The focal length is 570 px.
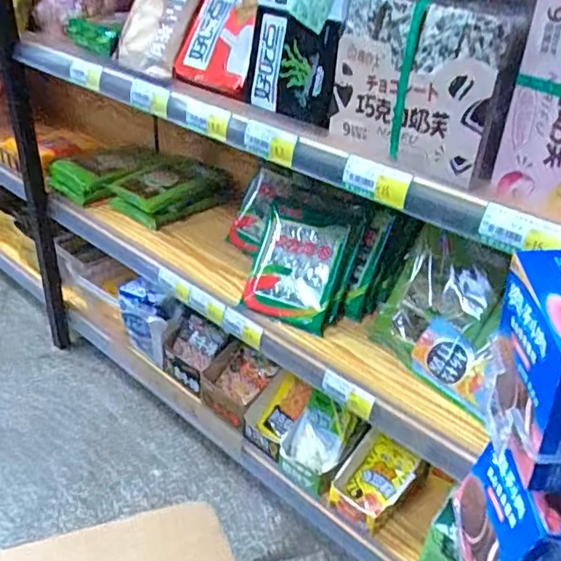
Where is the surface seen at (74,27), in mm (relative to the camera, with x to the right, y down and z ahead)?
(-318, -391, 883)

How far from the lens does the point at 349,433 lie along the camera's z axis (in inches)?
35.62

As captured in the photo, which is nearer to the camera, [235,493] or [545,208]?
[545,208]

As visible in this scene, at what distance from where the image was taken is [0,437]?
1.105 m

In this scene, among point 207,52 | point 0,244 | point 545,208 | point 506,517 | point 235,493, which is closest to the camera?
point 506,517

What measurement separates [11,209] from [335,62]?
90.4 centimetres

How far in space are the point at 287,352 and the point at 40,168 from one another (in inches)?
22.81

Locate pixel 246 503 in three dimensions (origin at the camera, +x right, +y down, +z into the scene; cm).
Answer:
(-6.1, 40.1, 102.9)

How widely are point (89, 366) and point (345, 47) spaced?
90.7 centimetres

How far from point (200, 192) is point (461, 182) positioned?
65.4cm

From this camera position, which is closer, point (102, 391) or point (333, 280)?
point (333, 280)

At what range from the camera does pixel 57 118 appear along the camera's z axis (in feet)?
4.394

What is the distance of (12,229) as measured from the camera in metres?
1.318

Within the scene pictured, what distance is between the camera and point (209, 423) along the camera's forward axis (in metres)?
1.032

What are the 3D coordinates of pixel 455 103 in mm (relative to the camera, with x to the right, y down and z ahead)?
(167, -168, 545)

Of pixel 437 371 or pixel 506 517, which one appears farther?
pixel 437 371

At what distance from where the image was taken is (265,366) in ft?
3.436

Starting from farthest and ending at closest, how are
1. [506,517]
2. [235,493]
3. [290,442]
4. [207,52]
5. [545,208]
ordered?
[235,493], [290,442], [207,52], [545,208], [506,517]

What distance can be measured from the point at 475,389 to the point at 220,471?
1.859 ft

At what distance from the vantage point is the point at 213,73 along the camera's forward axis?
825 mm

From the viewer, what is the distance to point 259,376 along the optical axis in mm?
1046

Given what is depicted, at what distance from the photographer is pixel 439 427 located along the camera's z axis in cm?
74.4

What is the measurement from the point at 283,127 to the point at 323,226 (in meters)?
0.212
